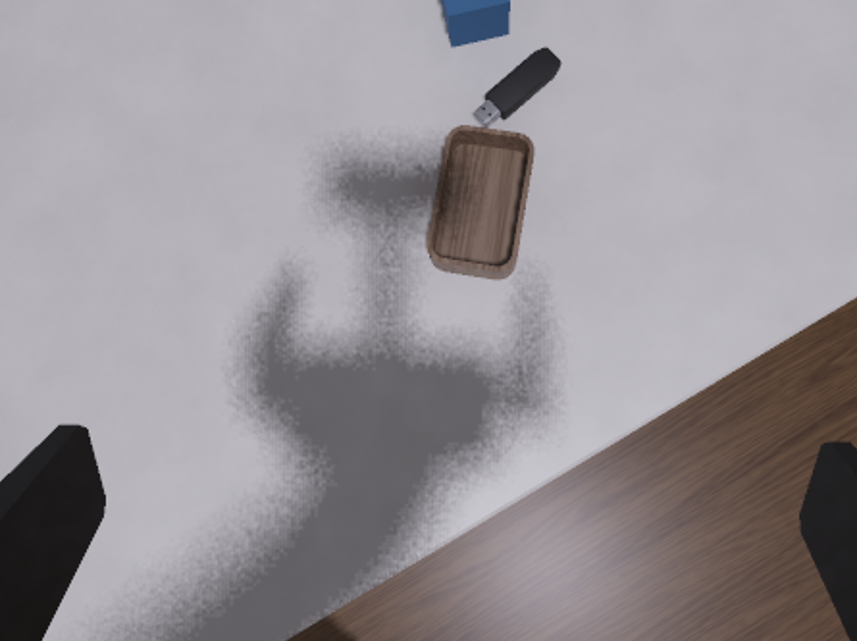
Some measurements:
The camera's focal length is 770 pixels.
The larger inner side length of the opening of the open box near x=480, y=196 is 67 millimeters.
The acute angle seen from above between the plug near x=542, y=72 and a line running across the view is 41 deg.
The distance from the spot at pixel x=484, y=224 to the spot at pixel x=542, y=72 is 86 millimeters.
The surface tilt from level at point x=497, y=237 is 0 deg.
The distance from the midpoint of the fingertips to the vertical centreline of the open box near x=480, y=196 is 122 millimeters.
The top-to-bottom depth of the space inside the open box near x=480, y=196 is 18 millimeters.
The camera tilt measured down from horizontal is 80 deg.
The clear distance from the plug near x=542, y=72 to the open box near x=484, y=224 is 7 millimeters.
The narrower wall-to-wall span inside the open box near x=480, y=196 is 40 millimeters.
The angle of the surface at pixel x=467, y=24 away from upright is 0 deg.
